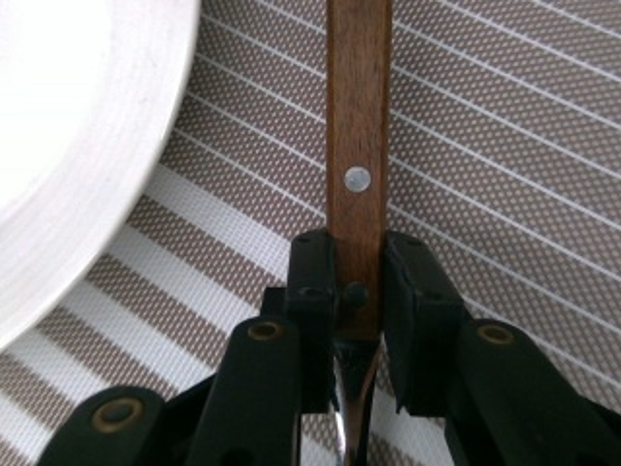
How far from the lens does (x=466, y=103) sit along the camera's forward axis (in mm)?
130

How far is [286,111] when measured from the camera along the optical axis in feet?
0.456

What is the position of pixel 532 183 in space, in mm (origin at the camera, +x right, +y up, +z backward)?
(66, 15, -124)

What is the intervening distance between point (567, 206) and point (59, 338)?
16.7 cm

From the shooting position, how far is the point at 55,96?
0.477 feet

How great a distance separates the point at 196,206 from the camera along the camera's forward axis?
5.51 inches

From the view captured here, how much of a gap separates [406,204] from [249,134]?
0.056m

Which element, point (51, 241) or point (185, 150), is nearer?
point (51, 241)

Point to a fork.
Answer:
(356, 146)

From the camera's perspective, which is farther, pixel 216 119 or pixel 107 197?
pixel 216 119

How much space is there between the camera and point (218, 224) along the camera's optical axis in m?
0.138

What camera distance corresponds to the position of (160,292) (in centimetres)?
13.9

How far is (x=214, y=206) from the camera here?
13.9 centimetres

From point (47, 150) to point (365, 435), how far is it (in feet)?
0.442

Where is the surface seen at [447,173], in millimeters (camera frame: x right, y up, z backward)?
(42, 18, -129)

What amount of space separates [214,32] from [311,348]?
121 millimetres

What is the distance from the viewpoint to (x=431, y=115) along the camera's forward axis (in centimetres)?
13.1

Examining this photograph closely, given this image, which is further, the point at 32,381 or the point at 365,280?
the point at 32,381
